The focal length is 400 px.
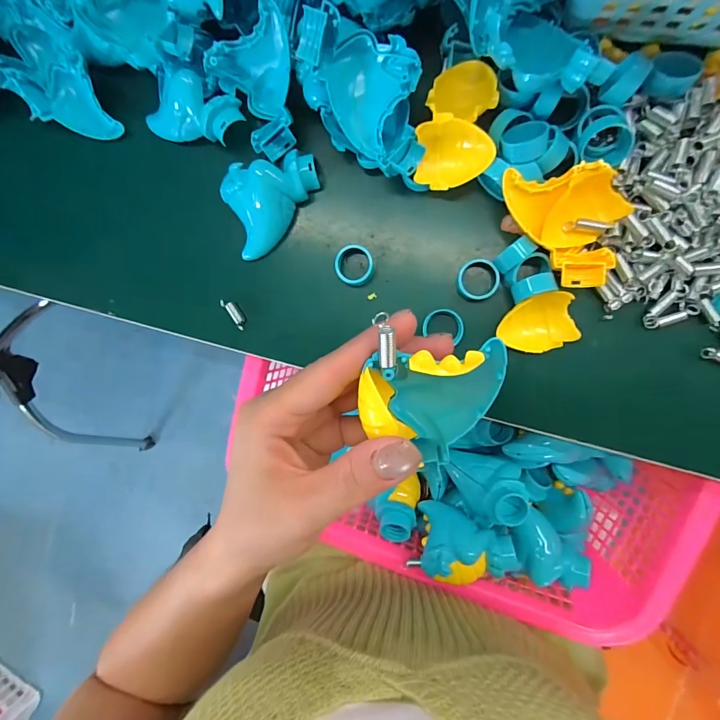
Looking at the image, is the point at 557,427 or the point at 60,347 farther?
the point at 60,347

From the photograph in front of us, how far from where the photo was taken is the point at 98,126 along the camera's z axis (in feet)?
0.958

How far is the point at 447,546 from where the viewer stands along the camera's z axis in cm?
29.9

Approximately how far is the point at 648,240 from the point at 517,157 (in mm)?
88

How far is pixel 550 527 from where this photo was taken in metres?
0.324

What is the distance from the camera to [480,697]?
17.5 cm

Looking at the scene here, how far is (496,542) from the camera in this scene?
0.969 feet

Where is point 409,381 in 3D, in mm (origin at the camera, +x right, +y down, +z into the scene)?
(23, 10, 188)

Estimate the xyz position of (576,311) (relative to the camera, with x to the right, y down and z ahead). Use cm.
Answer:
(13.6, -3.0, 25.3)

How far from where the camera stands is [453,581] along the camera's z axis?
294 millimetres

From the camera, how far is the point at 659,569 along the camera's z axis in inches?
11.43

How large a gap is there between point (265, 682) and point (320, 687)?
0.98 inches

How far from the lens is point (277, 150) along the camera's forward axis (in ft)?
0.875

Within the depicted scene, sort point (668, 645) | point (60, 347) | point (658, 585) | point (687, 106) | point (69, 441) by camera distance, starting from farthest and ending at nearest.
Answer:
1. point (69, 441)
2. point (60, 347)
3. point (668, 645)
4. point (658, 585)
5. point (687, 106)

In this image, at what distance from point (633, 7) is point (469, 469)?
293mm

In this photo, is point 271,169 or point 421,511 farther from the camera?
point 421,511

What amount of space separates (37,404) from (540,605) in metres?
1.419

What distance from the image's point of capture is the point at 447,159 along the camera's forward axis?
0.243 m

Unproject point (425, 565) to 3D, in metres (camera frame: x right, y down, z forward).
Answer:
(0.049, 0.154, 0.304)

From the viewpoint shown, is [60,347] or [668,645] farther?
[60,347]

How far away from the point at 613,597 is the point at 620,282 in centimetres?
24.3

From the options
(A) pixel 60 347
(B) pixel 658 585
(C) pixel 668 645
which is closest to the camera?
(B) pixel 658 585

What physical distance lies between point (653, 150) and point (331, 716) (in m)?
0.317
